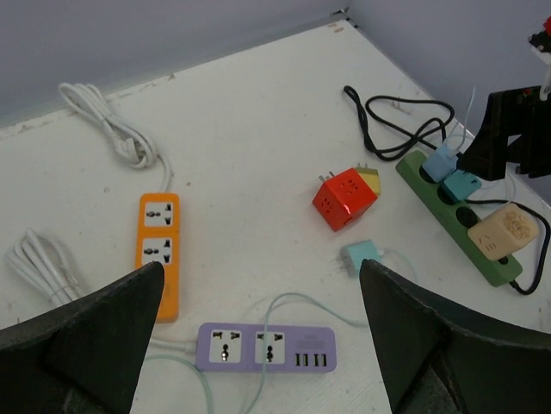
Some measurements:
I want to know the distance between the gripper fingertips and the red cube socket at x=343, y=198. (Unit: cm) Approximately 32.3 centimeters.
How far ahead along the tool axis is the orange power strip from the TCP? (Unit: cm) Approximately 15.8 centimeters.
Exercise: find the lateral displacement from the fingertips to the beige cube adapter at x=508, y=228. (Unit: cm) 32.1 centimeters right.
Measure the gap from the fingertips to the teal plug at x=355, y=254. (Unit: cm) Approximately 33.0 centimeters.
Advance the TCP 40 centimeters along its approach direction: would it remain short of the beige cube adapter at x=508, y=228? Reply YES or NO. NO.
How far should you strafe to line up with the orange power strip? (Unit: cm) 13.8 centimeters left.
